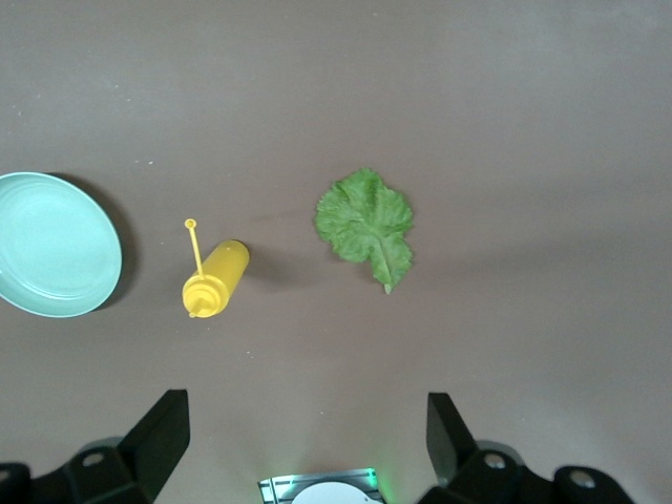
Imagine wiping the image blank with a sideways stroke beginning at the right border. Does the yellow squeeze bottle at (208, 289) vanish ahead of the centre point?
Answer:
no
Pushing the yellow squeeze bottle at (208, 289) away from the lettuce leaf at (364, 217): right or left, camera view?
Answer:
left
